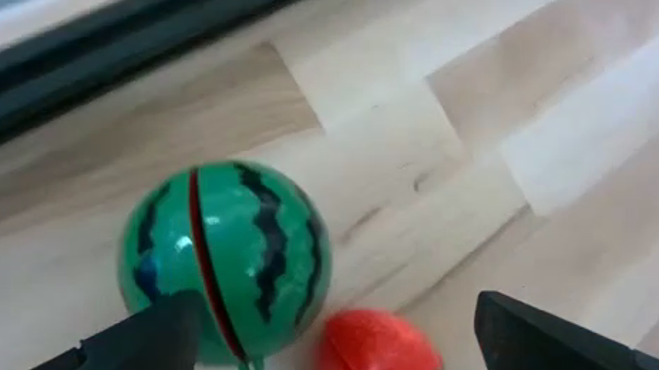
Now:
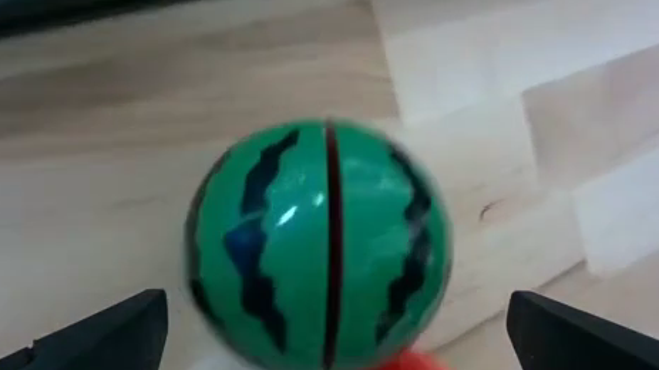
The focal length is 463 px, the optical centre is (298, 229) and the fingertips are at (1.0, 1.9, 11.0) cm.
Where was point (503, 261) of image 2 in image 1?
[445, 222]
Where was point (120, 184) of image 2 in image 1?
[95, 233]
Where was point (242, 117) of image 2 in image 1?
[181, 160]
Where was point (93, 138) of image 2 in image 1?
[69, 204]
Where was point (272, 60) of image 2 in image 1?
[198, 111]
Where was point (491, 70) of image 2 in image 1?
[395, 65]
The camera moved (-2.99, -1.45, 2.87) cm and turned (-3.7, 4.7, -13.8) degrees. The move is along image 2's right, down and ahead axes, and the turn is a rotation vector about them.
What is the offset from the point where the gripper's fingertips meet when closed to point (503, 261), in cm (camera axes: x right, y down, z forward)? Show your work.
Same point in image 1: (445, 222)
Lens distortion: small
Corrected for the turn = (445, 222) rotated by (3.7, -4.7, 13.8) degrees = (406, 223)
Shift in x = 406 − 503 = -97 px
Pixels from centre = 406 − 298 = 108 px
Depth = (focal length × move right − pixels from centre × move ahead) ÷ shift = (463 × (-2.99) − 108 × 2.87) ÷ (-97) = (-1384.37 − 309.96) ÷ (-97) = -1694.33 ÷ (-97) = 17.5 cm
Right of the camera = (x − centre x) × depth ÷ focal length = (503 − 298) × 17.5 ÷ 463 = 7.7 cm
Down from the camera = (y − centre y) × depth ÷ focal length = (261 − 229) × 17.5 ÷ 463 = 1.2 cm
From the fingertips = (right, down, depth) − fingertips = (7.7, 1.2, 17.5) − (1.0, 1.9, 11.0) = (6.7, -0.7, 6.5) cm
Would closing now pinch that exact spot? no
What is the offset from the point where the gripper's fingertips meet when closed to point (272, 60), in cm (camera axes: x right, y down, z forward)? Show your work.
Same point in image 1: (198, 111)
Lens distortion: small
Corrected for the turn = (198, 111) rotated by (3.7, -4.7, 13.8) degrees = (192, 50)
Shift in x = 192 − 272 = -80 px
Pixels from centre = 192 − 298 = -106 px
Depth = (focal length × move right − pixels from centre × move ahead) ÷ shift = (463 × (-2.99) − (-106) × 2.87) ÷ (-80) = (-1384.37 − (-304.22)) ÷ (-80) = -1080.15 ÷ (-80) = 13.5 cm
Right of the camera = (x − centre x) × depth ÷ focal length = (272 − 298) × 13.5 ÷ 463 = -0.8 cm
Down from the camera = (y − centre y) × depth ÷ focal length = (60 − 229) × 13.5 ÷ 463 = -4.9 cm
From the fingertips = (right, down, depth) − fingertips = (-0.8, -4.9, 13.5) − (1.0, 1.9, 11.0) = (-1.8, -6.8, 2.5) cm
Would closing now pinch that exact spot? no
